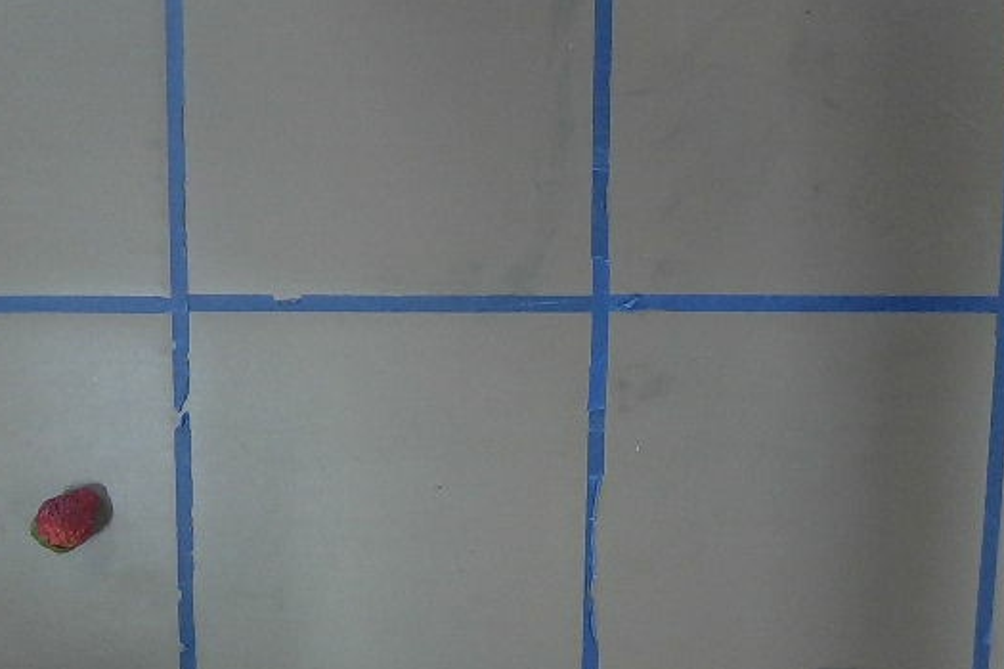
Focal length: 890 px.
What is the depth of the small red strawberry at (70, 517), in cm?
52.4
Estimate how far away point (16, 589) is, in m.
0.533
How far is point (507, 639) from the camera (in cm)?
53.7
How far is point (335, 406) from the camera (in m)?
0.522
